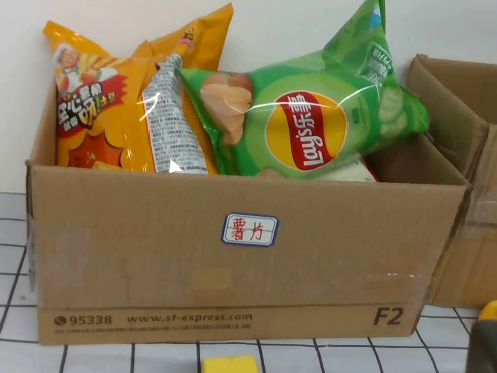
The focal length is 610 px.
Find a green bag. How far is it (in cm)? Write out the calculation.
Pixel: (295, 117)
Opposite edges: (211, 139), (392, 63)
Apparent span = sqrt((392 - 211)^2 + (139 - 63)^2) = 196 px
True span: about 15.1 cm
Distance = focal length * true span / apparent span = 610 * 15.1 / 196 = 47.0 cm
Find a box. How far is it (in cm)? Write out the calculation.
Pixel: (142, 257)
Opposite edges: (30, 213), (434, 266)
Apparent span = sqrt((434 - 30)^2 + (266 - 213)^2) = 407 px
True span: about 29.6 cm
Distance = focal length * true span / apparent span = 610 * 29.6 / 407 = 44.4 cm
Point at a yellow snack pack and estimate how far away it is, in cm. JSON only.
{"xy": [122, 117], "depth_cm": 43.7}
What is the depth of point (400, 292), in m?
0.488
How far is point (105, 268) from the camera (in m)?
0.413
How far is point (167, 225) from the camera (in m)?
0.405
